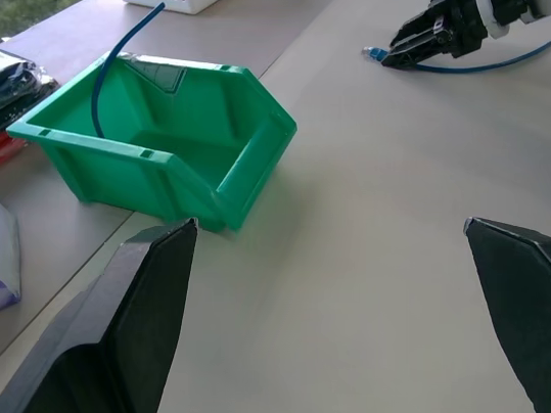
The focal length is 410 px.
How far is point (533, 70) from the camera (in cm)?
42.0
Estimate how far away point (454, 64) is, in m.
0.44
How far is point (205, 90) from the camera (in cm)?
32.3
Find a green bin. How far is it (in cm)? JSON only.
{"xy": [194, 142], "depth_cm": 36.7}
